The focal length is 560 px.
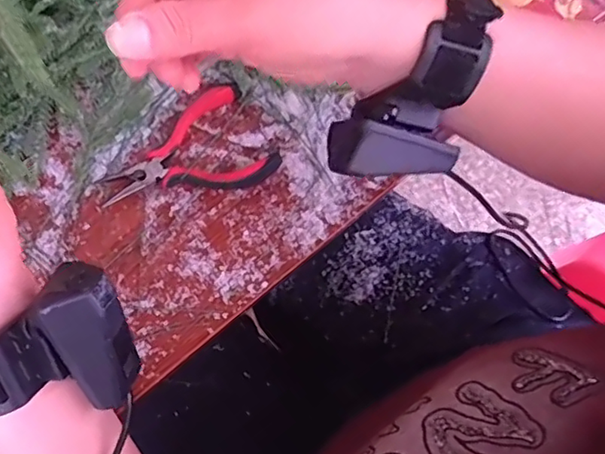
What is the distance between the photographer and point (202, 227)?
38.9 cm

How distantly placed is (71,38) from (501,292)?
367 millimetres

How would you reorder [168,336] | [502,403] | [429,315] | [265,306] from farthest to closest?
[265,306], [429,315], [168,336], [502,403]

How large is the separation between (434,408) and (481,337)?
0.16 meters

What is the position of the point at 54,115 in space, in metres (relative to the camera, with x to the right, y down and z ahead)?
(-0.180, -0.081, 0.396)

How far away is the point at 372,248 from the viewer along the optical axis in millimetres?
467

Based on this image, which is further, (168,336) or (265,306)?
(265,306)

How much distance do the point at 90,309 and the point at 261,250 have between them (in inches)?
7.15

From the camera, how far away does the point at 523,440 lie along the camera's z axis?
246 millimetres

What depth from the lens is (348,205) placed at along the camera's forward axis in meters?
0.41

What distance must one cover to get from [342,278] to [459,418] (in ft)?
0.66

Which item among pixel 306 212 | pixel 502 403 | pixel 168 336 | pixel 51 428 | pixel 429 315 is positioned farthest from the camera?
pixel 429 315

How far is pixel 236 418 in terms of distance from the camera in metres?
0.43

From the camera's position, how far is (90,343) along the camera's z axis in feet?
0.74

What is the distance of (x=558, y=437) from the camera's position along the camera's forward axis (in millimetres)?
237

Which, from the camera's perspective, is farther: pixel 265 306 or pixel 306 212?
pixel 265 306

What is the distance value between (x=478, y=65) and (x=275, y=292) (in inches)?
10.58

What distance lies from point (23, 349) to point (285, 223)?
0.697 feet

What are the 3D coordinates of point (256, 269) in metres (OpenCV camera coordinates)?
(-0.032, 0.030, 0.384)

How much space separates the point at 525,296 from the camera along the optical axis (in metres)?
0.46

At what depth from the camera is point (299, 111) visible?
1.404 feet

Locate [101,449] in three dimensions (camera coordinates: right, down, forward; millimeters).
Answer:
(-97, 109, 252)

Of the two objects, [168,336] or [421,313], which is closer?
[168,336]
